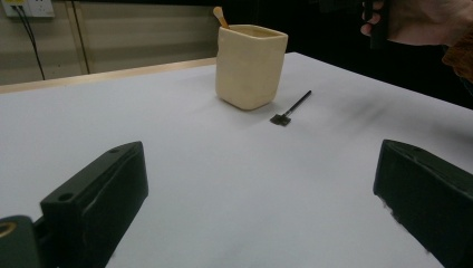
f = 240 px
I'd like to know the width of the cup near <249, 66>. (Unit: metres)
0.10 metres
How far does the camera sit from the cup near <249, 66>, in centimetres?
33 centimetres
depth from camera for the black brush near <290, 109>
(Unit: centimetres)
39 centimetres
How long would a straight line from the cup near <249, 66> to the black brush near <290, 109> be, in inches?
4 inches
